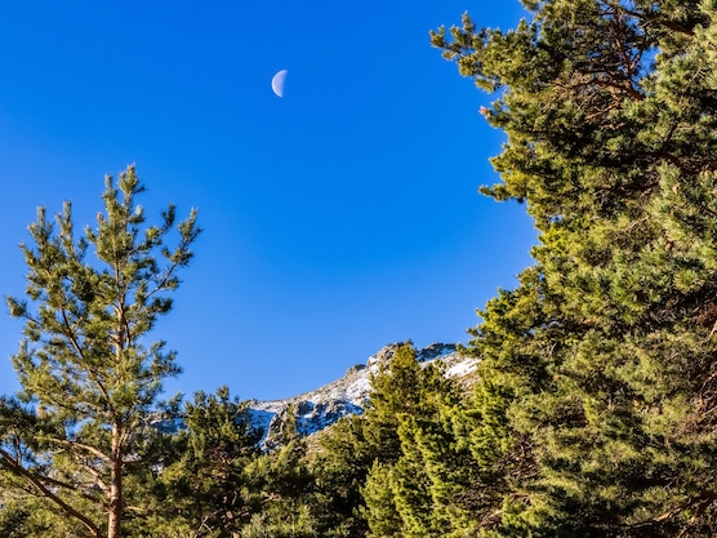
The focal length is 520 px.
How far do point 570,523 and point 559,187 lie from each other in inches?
355

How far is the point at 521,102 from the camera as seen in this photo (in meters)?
11.0

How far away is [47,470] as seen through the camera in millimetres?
10061

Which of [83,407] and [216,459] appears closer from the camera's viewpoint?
[83,407]

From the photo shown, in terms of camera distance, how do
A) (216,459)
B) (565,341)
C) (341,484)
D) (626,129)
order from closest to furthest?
1. (626,129)
2. (565,341)
3. (216,459)
4. (341,484)

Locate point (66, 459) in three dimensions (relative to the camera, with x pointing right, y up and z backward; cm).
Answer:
(-577, -378, -1038)

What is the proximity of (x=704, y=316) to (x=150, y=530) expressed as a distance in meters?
11.6

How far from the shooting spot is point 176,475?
1035 cm

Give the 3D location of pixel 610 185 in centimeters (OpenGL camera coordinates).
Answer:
(483, 160, -988)

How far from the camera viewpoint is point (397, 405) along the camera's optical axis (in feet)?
98.1

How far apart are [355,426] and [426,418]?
13.1 m

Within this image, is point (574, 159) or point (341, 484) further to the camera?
point (341, 484)

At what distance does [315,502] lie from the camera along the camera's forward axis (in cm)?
2538

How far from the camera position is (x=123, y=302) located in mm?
11329

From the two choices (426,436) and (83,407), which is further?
(426,436)

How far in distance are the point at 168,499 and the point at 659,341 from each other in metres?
9.04

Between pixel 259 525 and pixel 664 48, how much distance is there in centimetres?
1392

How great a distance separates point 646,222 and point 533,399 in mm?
4245

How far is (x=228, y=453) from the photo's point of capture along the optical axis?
21.0 meters

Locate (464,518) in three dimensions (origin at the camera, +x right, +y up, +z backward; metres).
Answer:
(3.69, -8.62, -17.96)

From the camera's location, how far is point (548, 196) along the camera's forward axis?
1074cm

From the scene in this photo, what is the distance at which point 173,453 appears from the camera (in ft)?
35.4

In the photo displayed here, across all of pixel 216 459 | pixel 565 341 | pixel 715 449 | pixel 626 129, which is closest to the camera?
pixel 715 449
